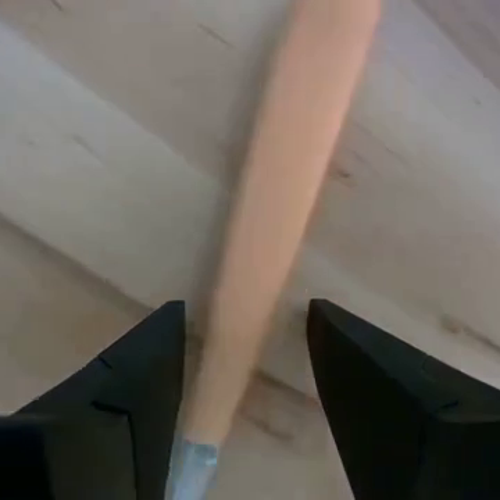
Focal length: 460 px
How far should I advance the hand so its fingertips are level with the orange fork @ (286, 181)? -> approx. 0.011 m
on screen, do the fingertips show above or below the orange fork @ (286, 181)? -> below
